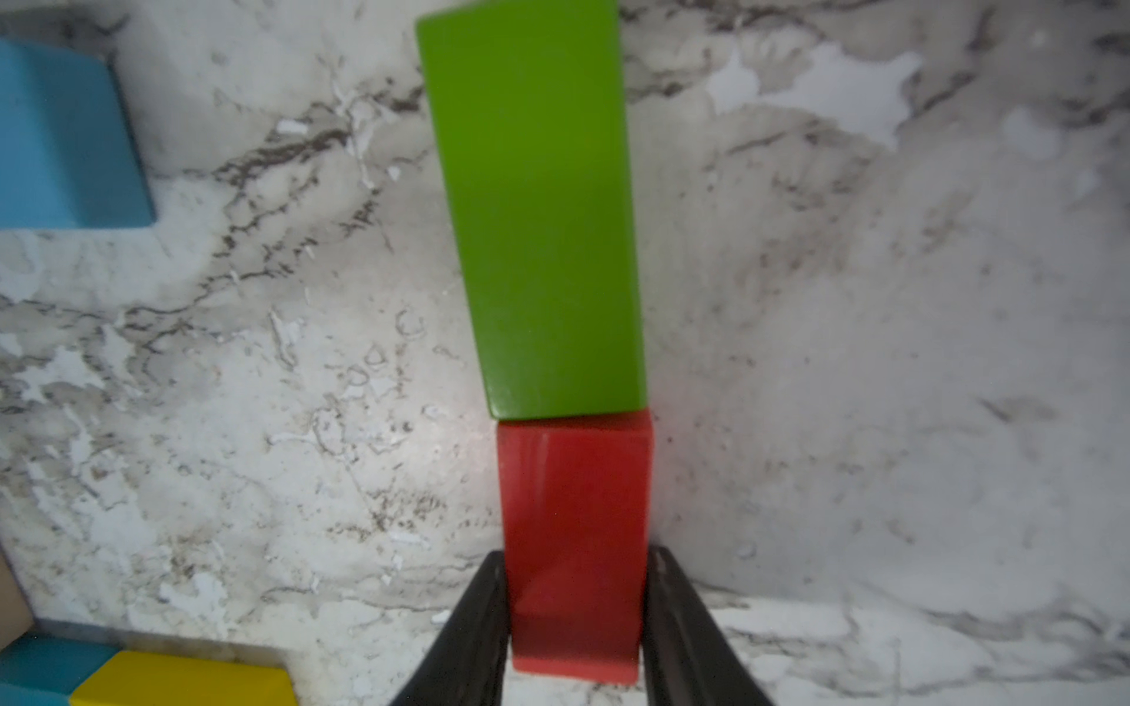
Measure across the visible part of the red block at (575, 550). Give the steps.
Actual size ≈ 2.9 cm
Edges: (505, 554), (647, 546)
Size in pixels = √((647 − 505)² + (554 − 546)²) = 142 px
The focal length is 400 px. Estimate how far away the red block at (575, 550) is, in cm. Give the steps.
Distance = focal length × actual size ÷ size in pixels = 400 × 2.9 ÷ 142 = 8.2 cm
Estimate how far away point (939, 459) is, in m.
0.082
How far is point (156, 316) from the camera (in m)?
0.093
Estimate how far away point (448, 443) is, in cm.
9.4
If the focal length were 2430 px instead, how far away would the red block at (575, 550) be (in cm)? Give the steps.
Distance = focal length × actual size ÷ size in pixels = 2430 × 2.9 ÷ 142 = 49.6 cm
